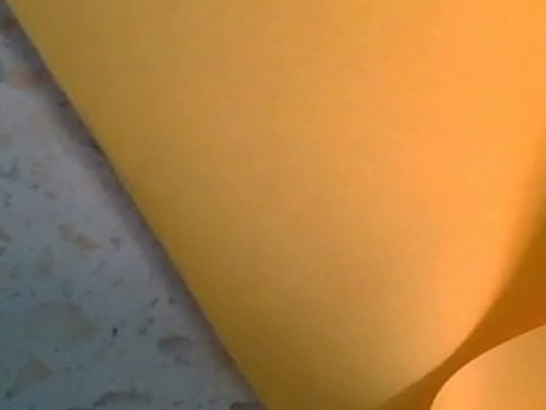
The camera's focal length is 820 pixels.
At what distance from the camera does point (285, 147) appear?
7.8 cm
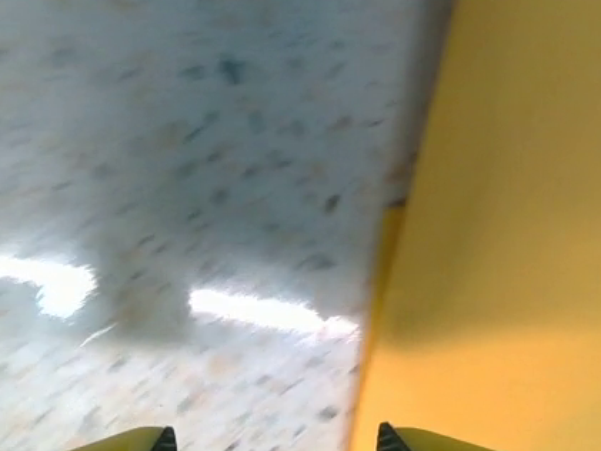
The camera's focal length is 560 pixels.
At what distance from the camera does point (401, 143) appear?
10.0 cm
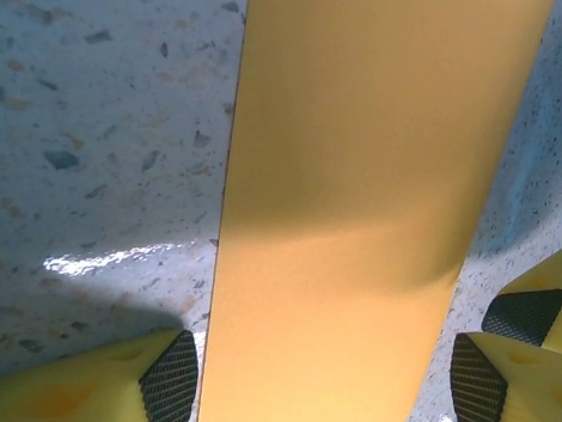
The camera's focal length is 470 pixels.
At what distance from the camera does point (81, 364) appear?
7.9 cm
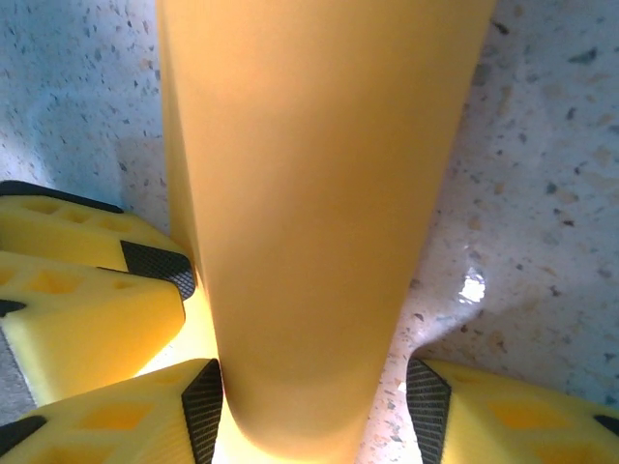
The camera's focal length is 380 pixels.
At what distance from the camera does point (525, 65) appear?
5.8 cm
